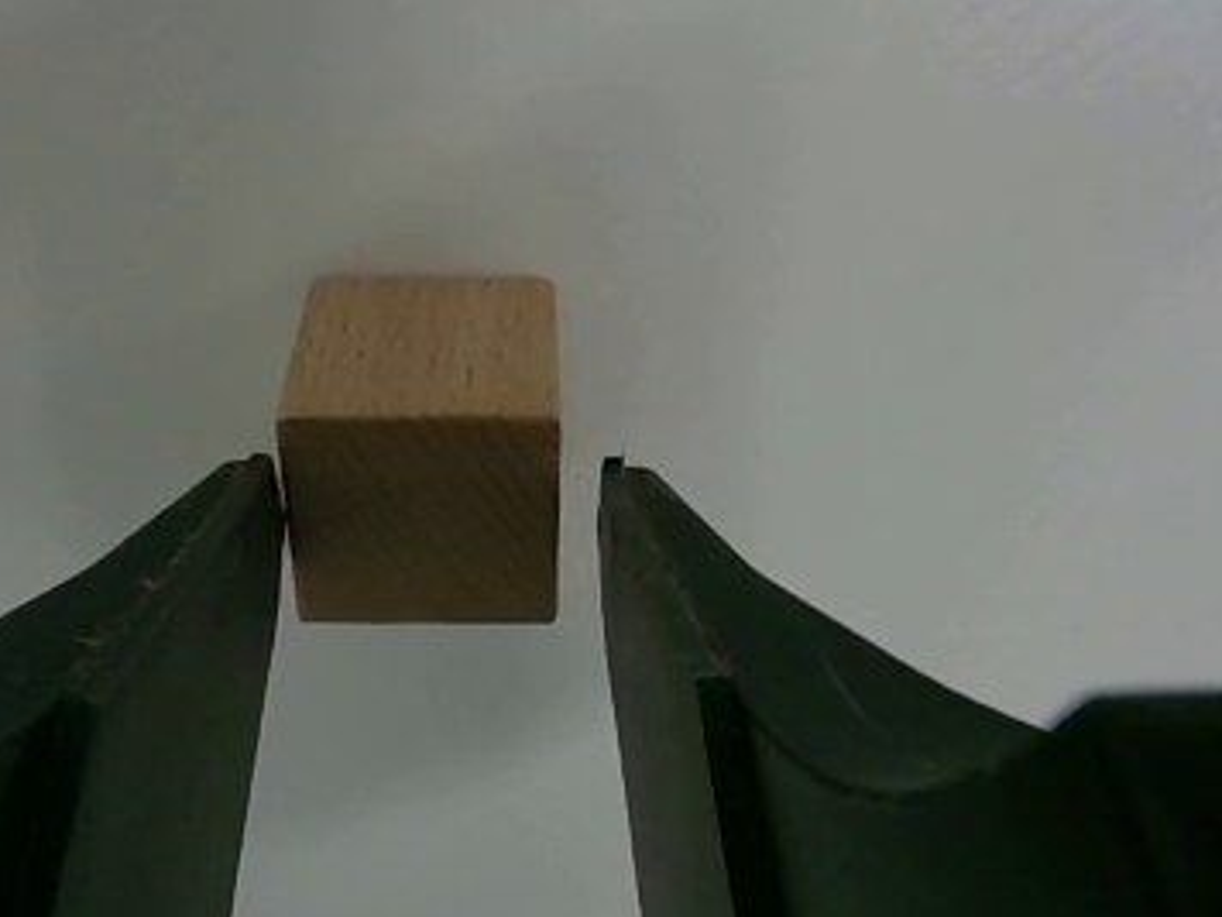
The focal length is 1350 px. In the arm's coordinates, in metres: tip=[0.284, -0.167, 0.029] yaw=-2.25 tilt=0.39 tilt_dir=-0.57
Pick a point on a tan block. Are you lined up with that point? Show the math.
Tan block: at (417, 431)
Where the gripper would land: (432, 488)
Error right in the picture ≈ -0.001 m
Error up in the picture ≈ 0.012 m
Picture right, in the arm's axes = (cos(yaw), sin(yaw)) = (cos(-2.25), sin(-2.25)) = (-0.628, -0.778)
Picture up, in the arm's axes = (-sin(yaw), cos(yaw)) = (0.778, -0.628)
Move = error right · picture right + error up · picture up = -0.001 · (-0.628, -0.778) + 0.012 · (0.778, -0.628) = (0.010, -0.007) m
Target = tip + move = (0.284, -0.167) + (0.010, -0.007) = (0.294, -0.174) m
Distance to move = √(0.010² + (-0.007)²) = 0.012 m
Lined up (within 0.02 m)? 0.012 < 0.02, so yes
